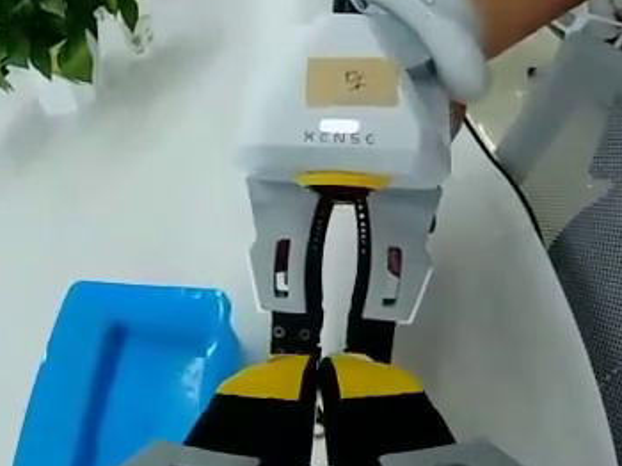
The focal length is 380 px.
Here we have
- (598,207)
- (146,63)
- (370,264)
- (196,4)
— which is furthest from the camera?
(196,4)

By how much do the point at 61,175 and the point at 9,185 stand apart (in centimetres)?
10.6

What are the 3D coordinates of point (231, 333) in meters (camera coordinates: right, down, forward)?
(-0.049, 0.064, 0.227)

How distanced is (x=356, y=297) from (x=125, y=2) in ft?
1.833

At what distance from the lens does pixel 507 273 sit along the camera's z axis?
0.872ft

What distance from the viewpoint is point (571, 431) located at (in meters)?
0.175

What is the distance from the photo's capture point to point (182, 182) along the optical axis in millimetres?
373

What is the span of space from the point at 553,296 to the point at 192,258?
0.962 feet

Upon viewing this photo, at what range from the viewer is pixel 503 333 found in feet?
0.765

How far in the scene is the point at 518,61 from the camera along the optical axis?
233.5 cm

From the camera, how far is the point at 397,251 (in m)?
0.162

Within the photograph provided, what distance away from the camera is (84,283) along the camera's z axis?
225mm

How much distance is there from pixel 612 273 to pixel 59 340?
1.361 feet

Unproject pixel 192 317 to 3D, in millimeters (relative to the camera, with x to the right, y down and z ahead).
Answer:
(-77, 57, 234)

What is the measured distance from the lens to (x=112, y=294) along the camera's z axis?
0.229m

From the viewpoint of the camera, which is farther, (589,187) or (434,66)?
(589,187)

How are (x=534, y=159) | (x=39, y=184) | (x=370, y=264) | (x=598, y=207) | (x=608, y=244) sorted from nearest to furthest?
(x=370, y=264) → (x=608, y=244) → (x=598, y=207) → (x=534, y=159) → (x=39, y=184)

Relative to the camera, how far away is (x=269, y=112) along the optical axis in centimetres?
9.9

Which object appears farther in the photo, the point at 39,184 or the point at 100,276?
the point at 39,184

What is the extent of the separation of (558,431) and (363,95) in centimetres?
23.7

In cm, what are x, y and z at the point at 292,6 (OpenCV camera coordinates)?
(-4.9, -55.9, 80.8)

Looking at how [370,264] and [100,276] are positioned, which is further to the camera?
[100,276]

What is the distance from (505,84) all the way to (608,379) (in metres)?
2.413
